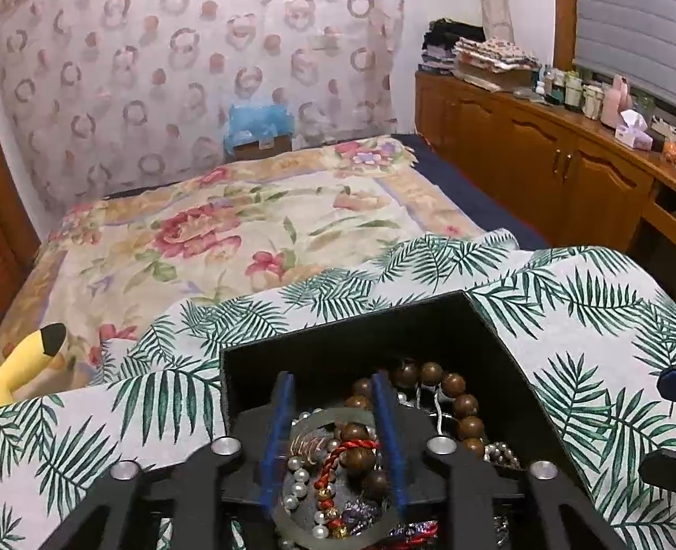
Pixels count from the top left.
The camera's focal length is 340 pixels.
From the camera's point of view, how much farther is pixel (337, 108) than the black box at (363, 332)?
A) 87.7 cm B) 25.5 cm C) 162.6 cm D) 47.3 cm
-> C) 162.6 cm
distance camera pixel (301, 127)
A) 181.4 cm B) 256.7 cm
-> A) 181.4 cm
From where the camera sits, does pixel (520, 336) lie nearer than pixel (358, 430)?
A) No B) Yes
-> A) No
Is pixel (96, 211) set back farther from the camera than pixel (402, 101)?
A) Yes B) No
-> B) No
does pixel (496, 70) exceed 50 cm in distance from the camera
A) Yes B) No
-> A) Yes
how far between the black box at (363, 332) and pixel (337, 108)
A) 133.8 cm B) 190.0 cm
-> B) 190.0 cm
